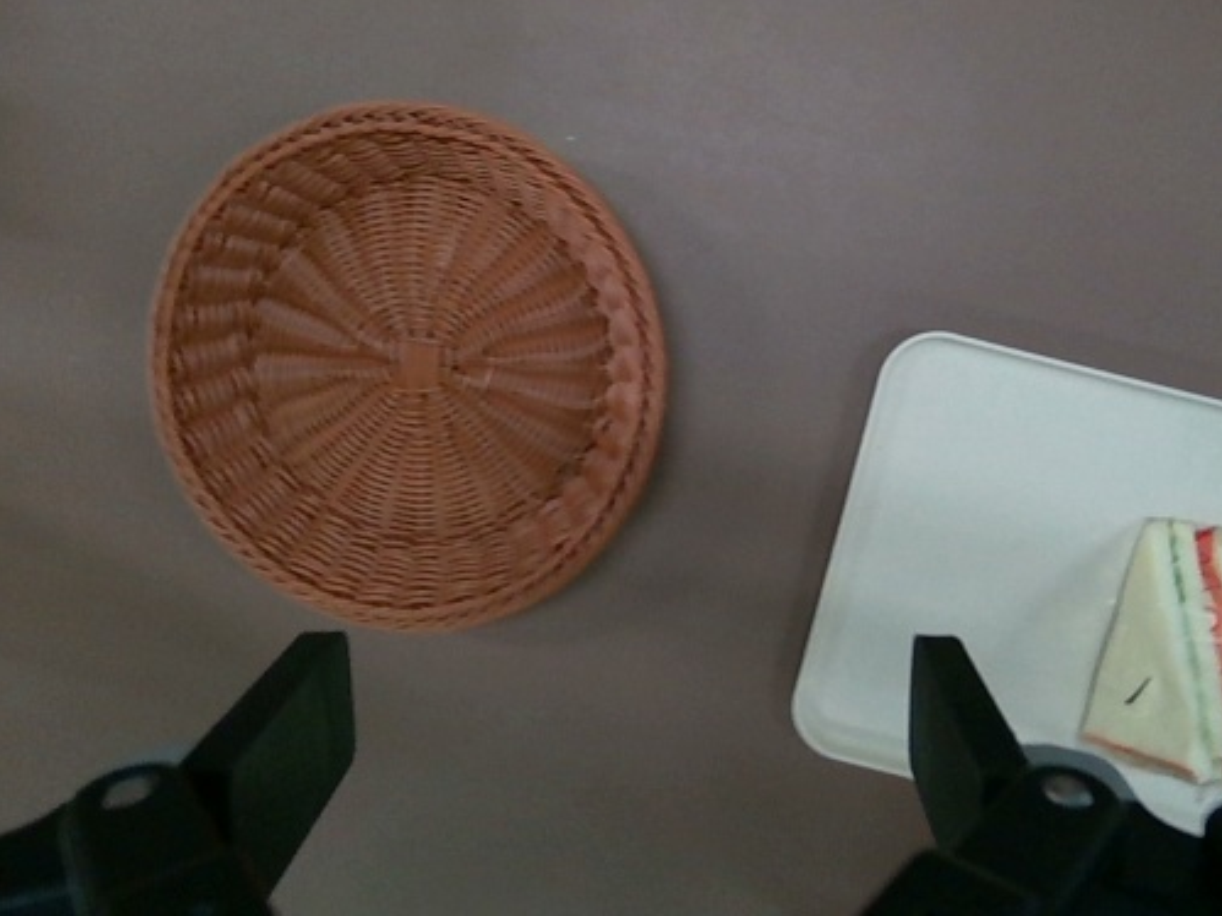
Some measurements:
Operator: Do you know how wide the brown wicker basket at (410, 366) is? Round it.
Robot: about 11 inches
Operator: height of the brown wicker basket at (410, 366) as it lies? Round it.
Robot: about 2 inches
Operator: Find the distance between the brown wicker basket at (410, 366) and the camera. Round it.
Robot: about 22 inches
